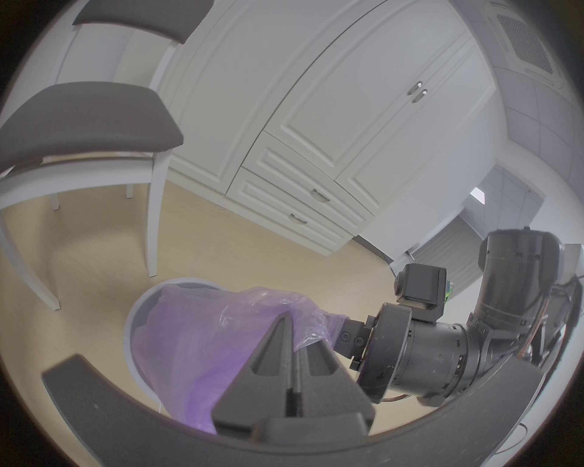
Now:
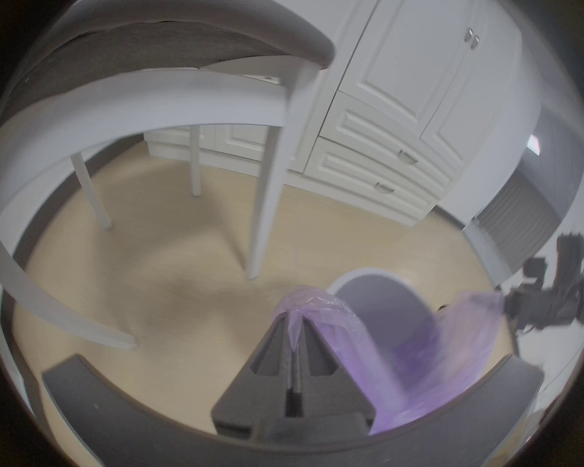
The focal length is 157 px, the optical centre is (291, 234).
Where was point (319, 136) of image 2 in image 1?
[242, 166]
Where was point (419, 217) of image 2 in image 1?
[333, 249]
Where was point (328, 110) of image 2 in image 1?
[252, 145]
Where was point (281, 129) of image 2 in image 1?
[150, 184]
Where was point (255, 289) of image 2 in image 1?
[151, 285]
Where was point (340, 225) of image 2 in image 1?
[247, 246]
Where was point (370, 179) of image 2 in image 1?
[284, 209]
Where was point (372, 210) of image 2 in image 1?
[287, 236]
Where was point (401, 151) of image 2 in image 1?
[314, 190]
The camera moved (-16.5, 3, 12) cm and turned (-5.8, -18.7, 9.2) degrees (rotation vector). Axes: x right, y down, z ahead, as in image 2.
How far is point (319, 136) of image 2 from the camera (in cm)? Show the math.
Same point in image 1: (242, 166)
Lens distortion: too large to triangulate
Depth ~ 54.2 cm
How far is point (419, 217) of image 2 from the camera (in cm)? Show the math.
Same point in image 1: (333, 249)
Lens distortion: too large to triangulate
Depth ~ 79.9 cm
